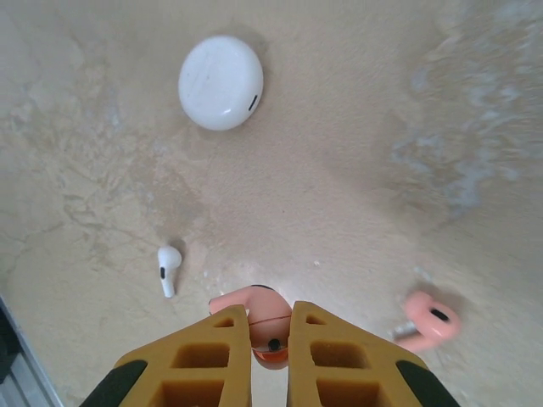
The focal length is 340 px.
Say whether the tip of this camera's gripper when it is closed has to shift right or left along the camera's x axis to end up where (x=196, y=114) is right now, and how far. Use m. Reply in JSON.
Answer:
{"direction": "left", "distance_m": 0.040}

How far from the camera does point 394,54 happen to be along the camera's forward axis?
15.1cm

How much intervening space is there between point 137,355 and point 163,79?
0.628ft

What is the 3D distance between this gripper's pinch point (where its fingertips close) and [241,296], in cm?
1.1

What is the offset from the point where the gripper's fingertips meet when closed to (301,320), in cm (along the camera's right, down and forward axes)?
(0.7, -0.5, -1.2)

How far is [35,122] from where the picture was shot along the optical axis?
28.5 centimetres

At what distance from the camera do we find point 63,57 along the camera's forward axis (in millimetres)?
266

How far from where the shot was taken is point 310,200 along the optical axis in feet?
0.558

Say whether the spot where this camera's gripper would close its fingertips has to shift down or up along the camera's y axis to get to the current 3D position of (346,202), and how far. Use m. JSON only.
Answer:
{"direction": "up", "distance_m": 0.034}

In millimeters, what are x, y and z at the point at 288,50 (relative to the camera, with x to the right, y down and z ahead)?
(10, -80, 176)

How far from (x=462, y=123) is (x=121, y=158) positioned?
208 mm

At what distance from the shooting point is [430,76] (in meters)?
0.145

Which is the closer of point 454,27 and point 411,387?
point 411,387

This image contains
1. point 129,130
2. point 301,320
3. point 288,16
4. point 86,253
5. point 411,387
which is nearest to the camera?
point 411,387

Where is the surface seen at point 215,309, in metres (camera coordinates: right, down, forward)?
(-0.017, 0.033, 0.102)

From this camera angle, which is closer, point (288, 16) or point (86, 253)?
point (288, 16)

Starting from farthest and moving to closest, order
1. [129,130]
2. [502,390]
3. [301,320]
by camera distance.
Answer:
[129,130] > [502,390] > [301,320]

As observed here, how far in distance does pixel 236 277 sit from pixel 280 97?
10.3 centimetres

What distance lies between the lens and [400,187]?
0.494ft

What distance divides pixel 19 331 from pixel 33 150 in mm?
163

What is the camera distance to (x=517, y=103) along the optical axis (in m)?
0.131

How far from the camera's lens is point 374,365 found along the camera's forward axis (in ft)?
0.205

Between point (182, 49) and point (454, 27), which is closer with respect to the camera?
point (454, 27)

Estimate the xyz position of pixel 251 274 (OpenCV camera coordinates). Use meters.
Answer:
(-0.010, 0.041, 0.187)

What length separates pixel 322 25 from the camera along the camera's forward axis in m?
0.167

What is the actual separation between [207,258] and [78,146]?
0.147 meters
